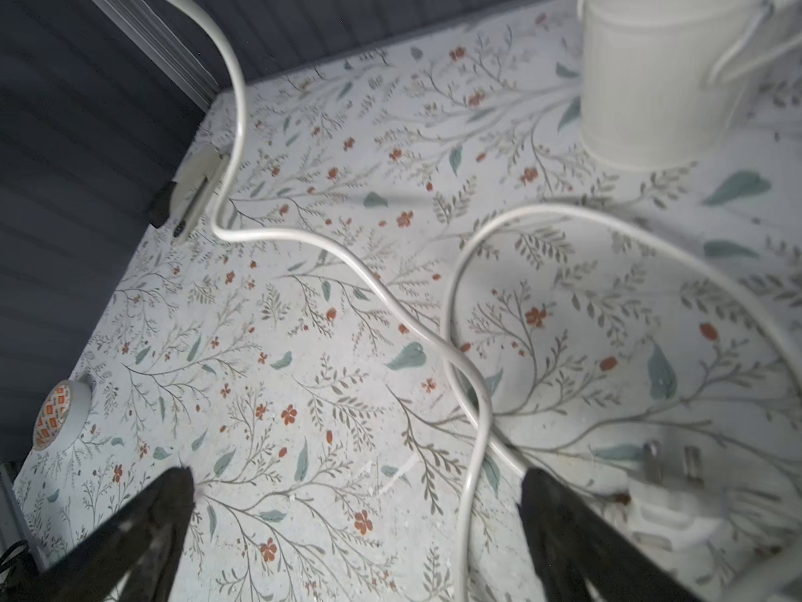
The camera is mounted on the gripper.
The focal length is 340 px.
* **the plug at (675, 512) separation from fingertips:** 17 cm
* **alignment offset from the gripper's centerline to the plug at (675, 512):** 15 cm right and 7 cm down
